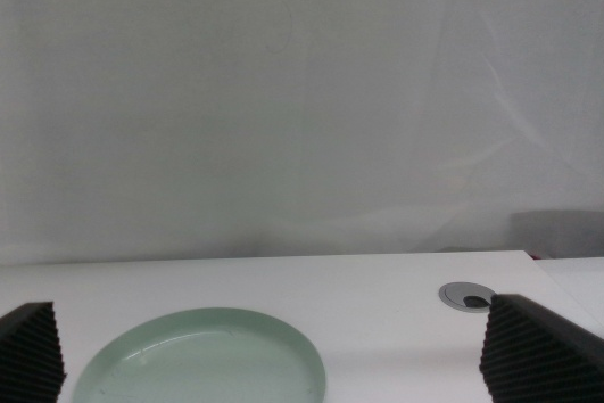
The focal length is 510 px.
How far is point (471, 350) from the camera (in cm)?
44.0
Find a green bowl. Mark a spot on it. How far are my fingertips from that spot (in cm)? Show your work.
Where the fingertips would meet: pixel (283, 334), depth ≈ 11.9 cm
Green bowl: pixel (200, 360), depth ≈ 43.3 cm
Forward = object depth - fingertip depth = 43.3 - 11.9 = 31.4 cm
Right of the fingertips ≈ -5.2 cm
Down from the fingertips ≈ 10.5 cm
Straight-line distance = √(forward² + right² + down²) = √(31.4² + (-5.2)² + 10.5²) = 33.5 cm
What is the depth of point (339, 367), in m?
0.42
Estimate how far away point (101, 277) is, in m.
0.58
